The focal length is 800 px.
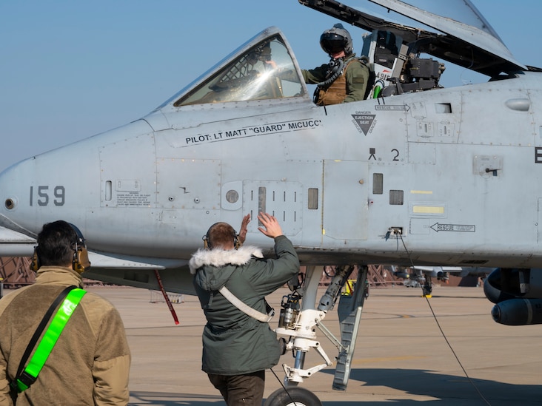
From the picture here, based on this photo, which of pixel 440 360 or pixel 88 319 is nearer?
pixel 88 319

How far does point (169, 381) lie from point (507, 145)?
6.91m

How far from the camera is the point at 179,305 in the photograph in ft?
127

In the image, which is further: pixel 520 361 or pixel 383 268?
pixel 383 268

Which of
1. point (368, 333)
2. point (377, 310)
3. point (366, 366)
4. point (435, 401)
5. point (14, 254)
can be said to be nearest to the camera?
point (14, 254)

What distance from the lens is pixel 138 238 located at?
284 inches

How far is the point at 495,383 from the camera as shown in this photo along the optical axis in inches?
512

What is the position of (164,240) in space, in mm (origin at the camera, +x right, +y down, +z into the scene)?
(-962, 342, 7273)

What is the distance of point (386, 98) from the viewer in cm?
794

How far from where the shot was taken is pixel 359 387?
12215mm

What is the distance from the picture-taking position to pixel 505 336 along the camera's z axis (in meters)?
22.7

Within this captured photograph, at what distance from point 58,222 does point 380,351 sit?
14.7 m

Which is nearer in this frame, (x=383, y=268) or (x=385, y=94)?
(x=385, y=94)

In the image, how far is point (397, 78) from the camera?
8.48 meters

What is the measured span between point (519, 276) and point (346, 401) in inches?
109

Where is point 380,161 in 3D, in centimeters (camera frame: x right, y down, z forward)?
(105, -40, 768)

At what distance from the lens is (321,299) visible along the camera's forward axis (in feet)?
26.9

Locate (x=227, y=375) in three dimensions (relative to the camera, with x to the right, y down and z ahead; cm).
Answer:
(-32, 129, 599)

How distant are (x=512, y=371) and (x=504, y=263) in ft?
23.3

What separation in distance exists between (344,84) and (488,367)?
871cm

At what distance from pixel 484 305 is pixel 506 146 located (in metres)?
37.0

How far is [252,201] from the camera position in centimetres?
734

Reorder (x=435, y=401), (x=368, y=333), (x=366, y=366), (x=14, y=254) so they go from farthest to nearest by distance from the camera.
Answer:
(x=368, y=333) → (x=366, y=366) → (x=435, y=401) → (x=14, y=254)
